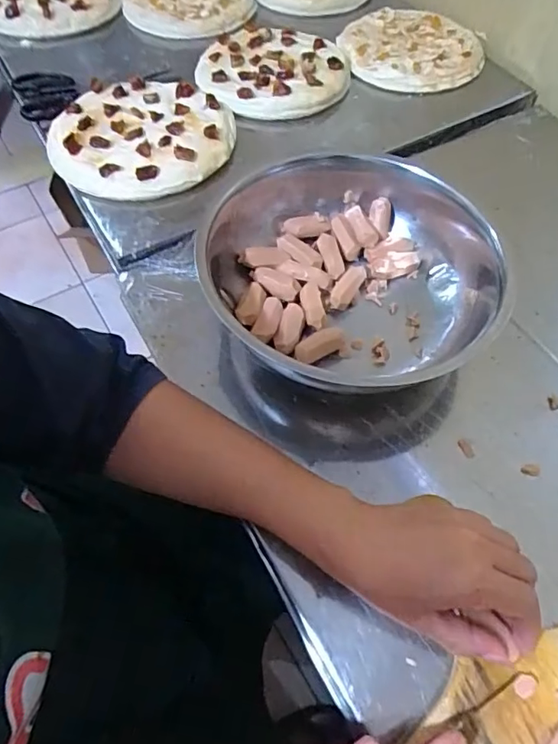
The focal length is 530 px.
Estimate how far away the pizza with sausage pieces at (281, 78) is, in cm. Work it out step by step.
Endpoints: (197, 65), (350, 85)
True span ~ 20.3 cm
Apparent span = sqrt((350 - 197)**2 + (85 - 65)**2) = 154 px
Depth = focal length * true span / apparent span = 530 * 20.3 / 154 = 69.9 cm
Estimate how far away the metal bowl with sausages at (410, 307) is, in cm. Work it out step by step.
Endpoints: (196, 273), (509, 273)
True span ~ 28.7 cm
Apparent span = 509 - 196 = 313 px
Depth = focal length * true span / apparent span = 530 * 28.7 / 313 = 48.6 cm
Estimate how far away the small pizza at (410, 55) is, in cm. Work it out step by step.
Endpoints: (336, 43), (485, 57)
True span ~ 20.9 cm
Apparent span = sqrt((485 - 336)**2 + (57 - 43)**2) = 150 px
Depth = focal length * true span / apparent span = 530 * 20.9 / 150 = 73.8 cm
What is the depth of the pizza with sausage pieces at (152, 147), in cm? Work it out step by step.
Endpoints: (50, 164), (233, 115)
True span ~ 21.6 cm
Apparent span = sqrt((233 - 50)**2 + (164 - 115)**2) = 189 px
Depth = focal length * true span / apparent span = 530 * 21.6 / 189 = 60.6 cm
